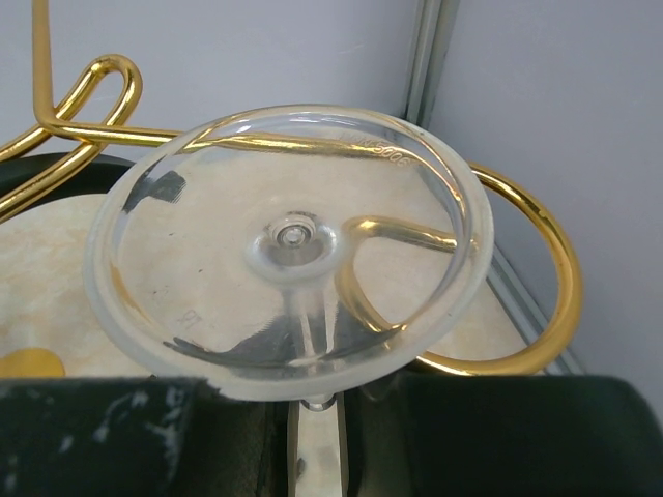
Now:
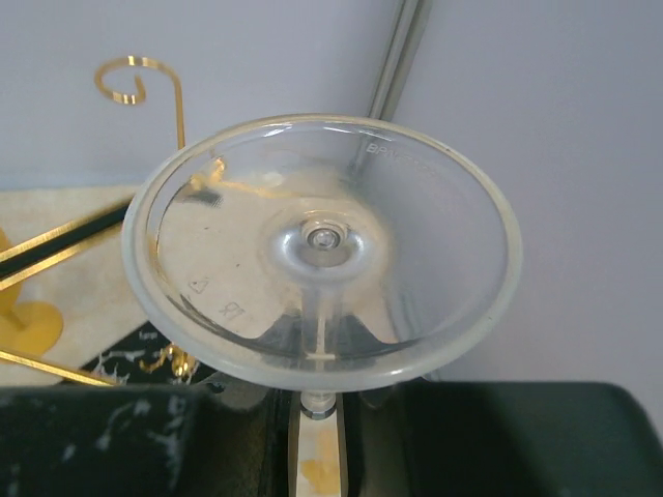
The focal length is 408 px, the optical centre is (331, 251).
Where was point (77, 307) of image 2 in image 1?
[80, 348]
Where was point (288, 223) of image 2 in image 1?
moved
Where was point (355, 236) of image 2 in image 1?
moved
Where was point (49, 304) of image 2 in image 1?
[44, 350]
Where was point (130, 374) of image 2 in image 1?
hidden
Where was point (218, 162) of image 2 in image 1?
moved
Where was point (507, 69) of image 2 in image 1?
out of view
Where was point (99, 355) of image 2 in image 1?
hidden
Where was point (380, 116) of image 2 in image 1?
[438, 22]
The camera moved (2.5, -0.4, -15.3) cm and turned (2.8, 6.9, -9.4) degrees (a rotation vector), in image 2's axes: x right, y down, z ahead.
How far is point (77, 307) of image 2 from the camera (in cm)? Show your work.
Same point in image 1: (80, 348)
Lens distortion: small
Corrected for the turn = (80, 348) rotated by (-2.8, -6.9, 9.4) degrees = (-13, 328)
Disparity in x = -13 - 77 = -90 px
Pixels from centre = -13 - 331 = -344 px
Depth = (focal length * move right - pixels from centre * move ahead) / disparity = (408 * 2.5 - (-344) * (-15.3)) / (-90) = (1020 - 5263.2) / (-90) = -4243.2 / (-90) = 47.1 cm
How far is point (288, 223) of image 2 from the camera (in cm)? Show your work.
Same point in image 1: it moved, so can't triangulate
Depth by eye: about 12.0 cm
